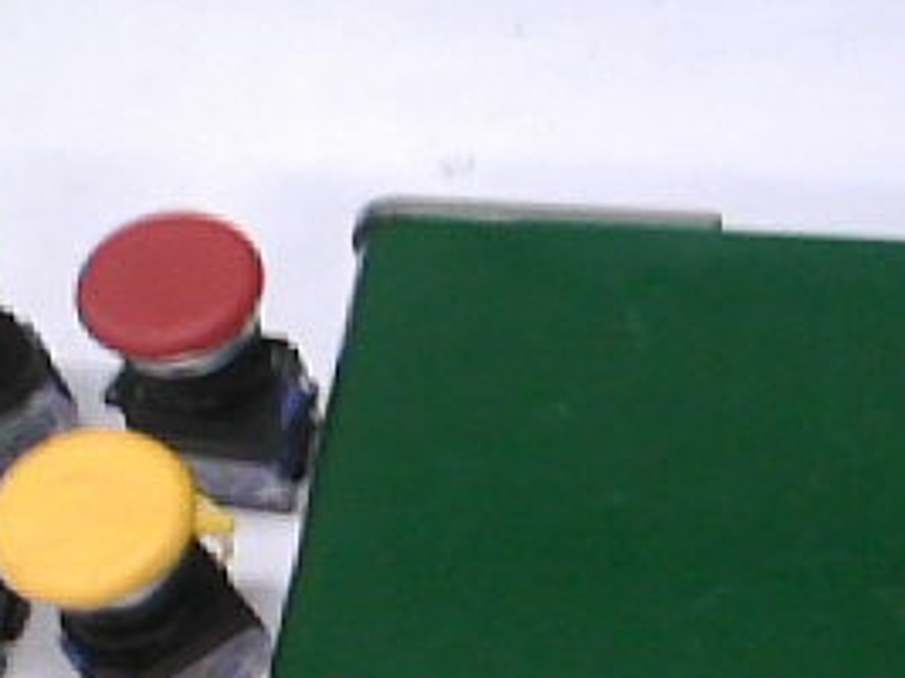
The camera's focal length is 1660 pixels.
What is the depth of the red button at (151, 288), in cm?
33.2
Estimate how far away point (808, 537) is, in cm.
31.7
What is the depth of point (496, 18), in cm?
48.0
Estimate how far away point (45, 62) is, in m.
0.472
